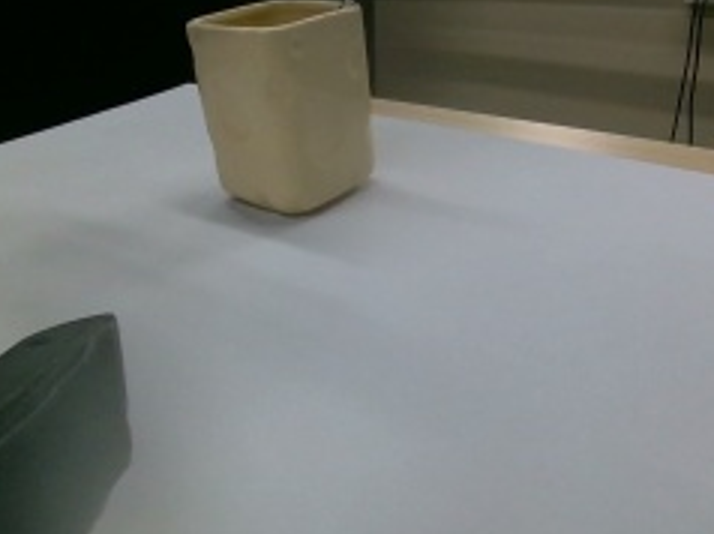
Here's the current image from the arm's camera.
<question>What's the range from the camera to the cream square cup at (277, 49)? Report lengths in millimetres.</question>
<answer>Approximately 333 millimeters.</answer>
<question>Is the cream square cup at (277, 49)'s width bigger than 160 millimeters? Answer yes or no.</question>
<answer>No</answer>
